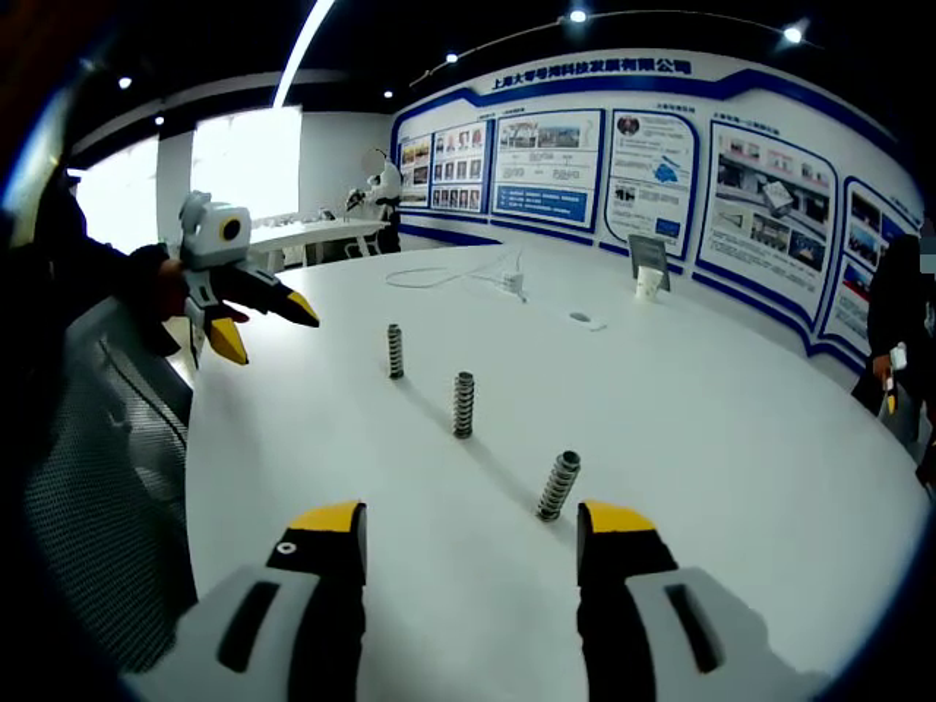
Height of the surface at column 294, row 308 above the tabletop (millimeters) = 83
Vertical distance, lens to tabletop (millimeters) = 181
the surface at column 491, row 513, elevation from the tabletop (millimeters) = 0
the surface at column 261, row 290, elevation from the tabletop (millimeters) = 102
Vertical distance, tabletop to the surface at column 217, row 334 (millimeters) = 96
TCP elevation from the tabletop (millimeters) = 65
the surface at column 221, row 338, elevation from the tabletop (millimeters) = 94
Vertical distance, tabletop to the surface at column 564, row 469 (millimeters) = 52
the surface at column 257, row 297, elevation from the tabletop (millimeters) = 94
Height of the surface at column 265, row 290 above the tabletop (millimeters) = 101
